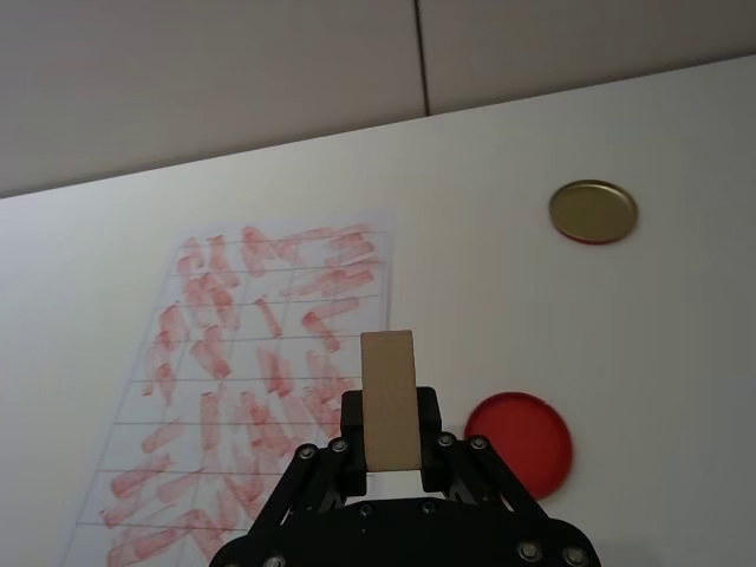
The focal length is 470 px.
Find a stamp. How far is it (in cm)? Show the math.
Position in the image: (390, 401)
Endpoints: (385, 331), (394, 470)
Apparent size = √((394 − 385)² + (470 − 331)²) = 139 px
Real size ≈ 4.7 cm
Distance from the camera = focal length × real size / apparent size = 470 × 4.7 / 139 = 15.9 cm
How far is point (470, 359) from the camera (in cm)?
32.2
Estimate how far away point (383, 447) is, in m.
0.149
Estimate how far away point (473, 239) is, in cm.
37.8
